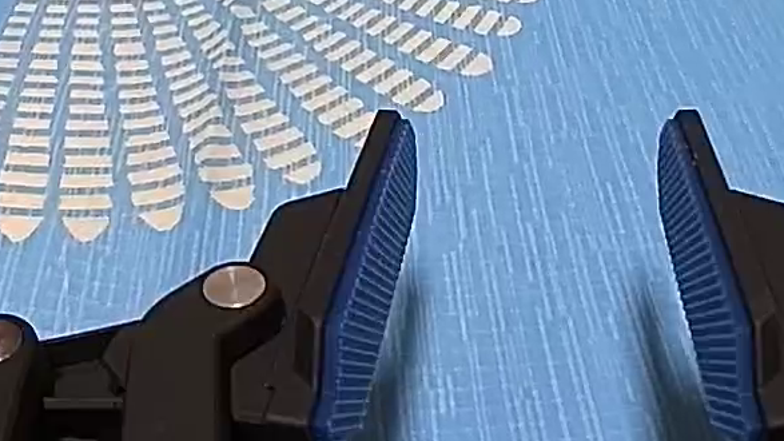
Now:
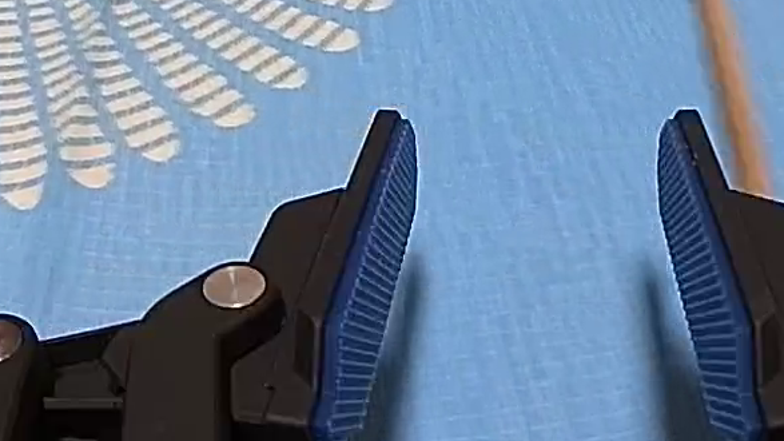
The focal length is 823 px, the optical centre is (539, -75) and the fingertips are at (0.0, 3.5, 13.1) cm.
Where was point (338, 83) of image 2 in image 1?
[476, 106]
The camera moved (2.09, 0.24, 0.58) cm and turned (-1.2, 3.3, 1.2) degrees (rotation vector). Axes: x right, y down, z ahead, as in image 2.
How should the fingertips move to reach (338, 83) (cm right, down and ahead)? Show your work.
Same point in image 1: (476, 106)
Lens distortion: small
Corrected for the turn = (476, 106) rotated by (1.2, -3.3, -1.2) degrees = (432, 91)
Parallax in x = 432 − 338 = 94 px
Pixels from centre = 432 − 539 = -107 px
Depth = (focal length × move right − pixels from centre × move ahead) / parallax = (823 × 2.09 − (-107) × 0.58) / 94 = (1720.07 − (-62.06)) / 94 = 1782.13 / 94 = 19.0 cm
Right of the camera ≈ -4.8 cm
Down from the camera ≈ 3.8 cm
Offset = (right, down, depth) − fingertips = (-4.8, 3.8, 19.0) − (0.0, 3.5, 13.1) = (-4.8, 0.3, 5.9) cm
Is that point where the fingertips would close? no
